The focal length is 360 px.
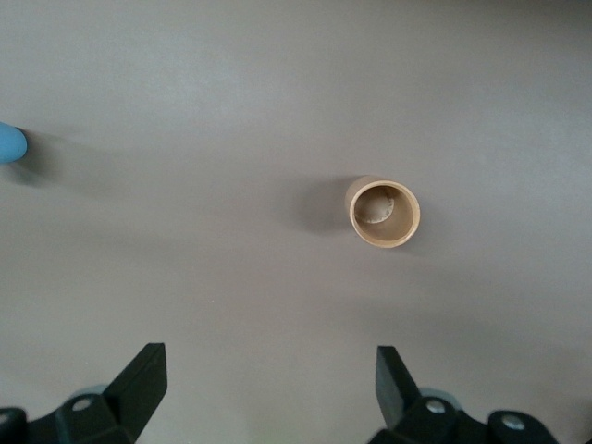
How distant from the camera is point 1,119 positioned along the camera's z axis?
1.849ft

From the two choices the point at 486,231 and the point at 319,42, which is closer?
the point at 319,42

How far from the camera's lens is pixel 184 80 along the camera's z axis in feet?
1.745

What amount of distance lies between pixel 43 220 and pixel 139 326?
23.8 cm

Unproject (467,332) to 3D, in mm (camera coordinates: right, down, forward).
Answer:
(274, 177, 577)

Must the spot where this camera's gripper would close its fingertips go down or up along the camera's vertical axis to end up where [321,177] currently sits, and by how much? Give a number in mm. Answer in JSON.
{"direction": "up", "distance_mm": 130}

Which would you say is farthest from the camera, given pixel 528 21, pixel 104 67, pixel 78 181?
pixel 78 181

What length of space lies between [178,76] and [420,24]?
356 mm

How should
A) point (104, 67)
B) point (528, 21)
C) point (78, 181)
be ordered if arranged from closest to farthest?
1. point (528, 21)
2. point (104, 67)
3. point (78, 181)

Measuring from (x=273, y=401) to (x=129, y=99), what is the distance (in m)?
0.555

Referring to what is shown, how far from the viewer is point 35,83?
0.549 meters

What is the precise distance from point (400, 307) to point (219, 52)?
18.89 inches

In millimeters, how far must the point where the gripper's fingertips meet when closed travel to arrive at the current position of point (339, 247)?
408

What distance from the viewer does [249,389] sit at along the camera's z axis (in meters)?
0.627

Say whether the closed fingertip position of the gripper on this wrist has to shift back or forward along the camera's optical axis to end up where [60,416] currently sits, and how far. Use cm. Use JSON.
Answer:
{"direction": "back", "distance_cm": 6.6}

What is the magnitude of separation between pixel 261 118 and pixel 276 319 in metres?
0.323

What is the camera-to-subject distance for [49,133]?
0.563 meters

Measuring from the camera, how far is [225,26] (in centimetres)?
51.3

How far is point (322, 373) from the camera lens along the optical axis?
24.01 inches

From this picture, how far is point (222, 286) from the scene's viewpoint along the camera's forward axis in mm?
592

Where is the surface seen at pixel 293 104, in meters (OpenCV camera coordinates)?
(-0.007, -0.176, 0.527)

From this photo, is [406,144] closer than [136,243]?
Yes

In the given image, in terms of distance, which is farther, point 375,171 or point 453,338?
point 453,338

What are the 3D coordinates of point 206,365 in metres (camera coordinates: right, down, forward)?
(-0.160, 0.249, 0.623)

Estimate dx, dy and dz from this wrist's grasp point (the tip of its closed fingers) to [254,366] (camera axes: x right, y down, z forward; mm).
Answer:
(-64, 188, 453)

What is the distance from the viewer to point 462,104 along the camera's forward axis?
1.673ft

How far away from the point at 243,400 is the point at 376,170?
459 millimetres
